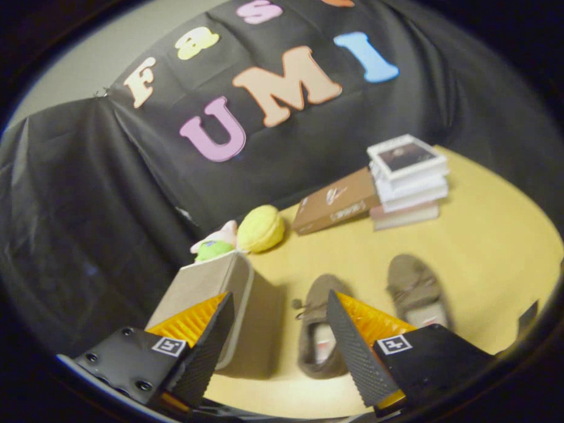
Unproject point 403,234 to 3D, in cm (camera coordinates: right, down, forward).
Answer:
(27.2, 5.8, 38.8)

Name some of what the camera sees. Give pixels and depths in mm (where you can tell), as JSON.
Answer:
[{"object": "small green-and-pink toy", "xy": [213, 246], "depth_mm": 651}, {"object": "brown flat box", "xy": [334, 200], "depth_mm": 567}, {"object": "wooden table", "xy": [488, 259]}, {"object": "beige storage box", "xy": [201, 282], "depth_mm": 335}, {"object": "yellow plush ball", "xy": [260, 229], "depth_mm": 598}]

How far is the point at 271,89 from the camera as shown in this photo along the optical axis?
669 mm

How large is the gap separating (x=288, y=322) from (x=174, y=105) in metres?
1.079

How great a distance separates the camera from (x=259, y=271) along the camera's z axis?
0.551 m

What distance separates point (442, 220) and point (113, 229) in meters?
1.152

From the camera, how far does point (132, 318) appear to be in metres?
0.515

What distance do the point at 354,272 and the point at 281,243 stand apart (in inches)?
11.28

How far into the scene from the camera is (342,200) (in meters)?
0.532

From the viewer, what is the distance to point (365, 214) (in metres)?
0.525

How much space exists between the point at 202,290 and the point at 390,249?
0.386m

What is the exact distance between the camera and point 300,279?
1.467 feet

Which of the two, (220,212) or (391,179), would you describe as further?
(220,212)

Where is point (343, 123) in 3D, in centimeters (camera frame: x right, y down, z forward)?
(24.4, -40.8, 71.0)

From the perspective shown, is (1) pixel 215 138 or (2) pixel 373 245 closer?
(2) pixel 373 245

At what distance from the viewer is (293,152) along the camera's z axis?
2.720 feet

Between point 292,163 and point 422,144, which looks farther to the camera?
point 292,163

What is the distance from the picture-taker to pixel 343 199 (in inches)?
20.95
